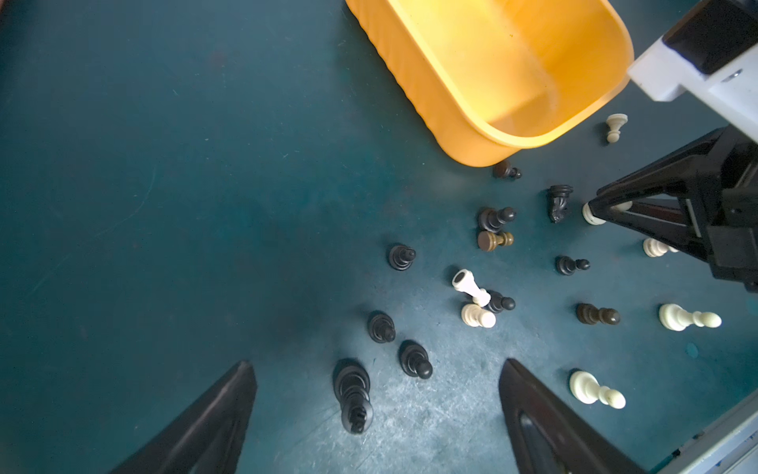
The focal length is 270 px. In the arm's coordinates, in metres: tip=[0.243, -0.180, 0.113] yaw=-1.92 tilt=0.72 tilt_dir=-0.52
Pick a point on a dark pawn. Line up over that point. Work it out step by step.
Dark pawn: pixel (590, 315)
Spot straight below the gripper: (355, 339)
Error right in the image ~ 0.188 m
Error up in the image ~ 0.014 m
Image right, in the arm's axes = (cos(yaw), sin(yaw)) = (cos(-1.92), sin(-1.92)) = (-0.342, -0.940)
Image up, in the arm's axes = (-sin(yaw), cos(yaw)) = (0.940, -0.342)
Move = error right * image right + error up * image up = 0.188 * (-0.342, -0.940) + 0.014 * (0.940, -0.342) = (-0.051, -0.182) m
Target = tip + move = (0.243, -0.180) + (-0.051, -0.182) = (0.192, -0.362) m
Length of the move = sqrt((-0.051)**2 + (-0.182)**2) = 0.189 m
Lined up to begin with (within 0.02 m)? 0.189 >= 0.02, so no
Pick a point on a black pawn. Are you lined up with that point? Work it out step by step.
Black pawn: pixel (380, 323)
Spot straight below the gripper: (355, 339)
Error right in the image ~ 0.017 m
Error up in the image ~ 0.011 m
Image right, in the arm's axes = (cos(yaw), sin(yaw)) = (cos(-1.92), sin(-1.92)) = (-0.342, -0.940)
Image up, in the arm's axes = (-sin(yaw), cos(yaw)) = (0.940, -0.342)
Move = error right * image right + error up * image up = 0.017 * (-0.342, -0.940) + 0.011 * (0.940, -0.342) = (0.005, -0.020) m
Target = tip + move = (0.243, -0.180) + (0.005, -0.020) = (0.248, -0.200) m
Length of the move = sqrt(0.005**2 + (-0.020)**2) = 0.021 m
Lined up (within 0.02 m)? 0.021 >= 0.02, so no
